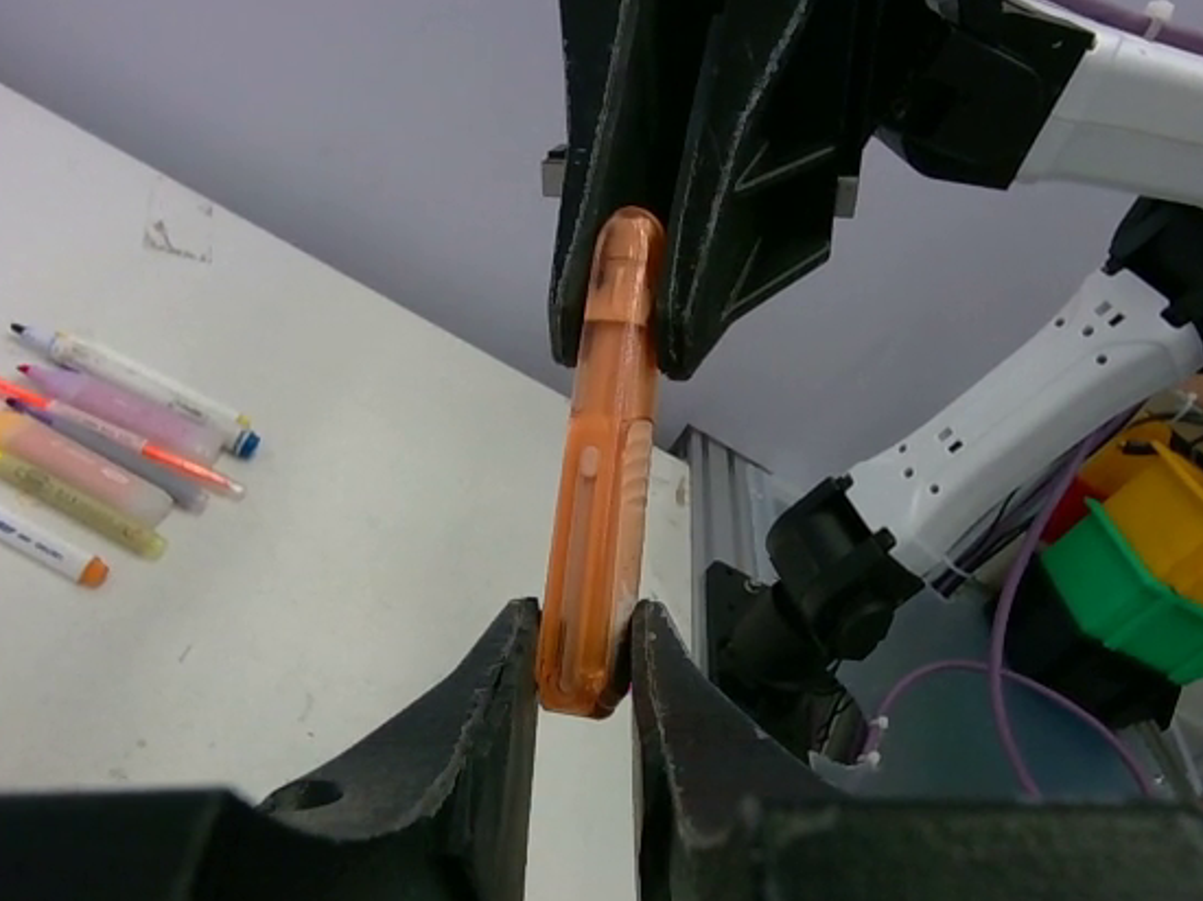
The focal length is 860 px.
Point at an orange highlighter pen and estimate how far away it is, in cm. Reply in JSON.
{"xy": [600, 517], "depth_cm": 13.3}
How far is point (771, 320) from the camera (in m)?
0.768
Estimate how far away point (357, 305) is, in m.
0.678
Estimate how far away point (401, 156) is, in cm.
70.5
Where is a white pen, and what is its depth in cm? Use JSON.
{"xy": [75, 353], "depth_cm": 46.1}
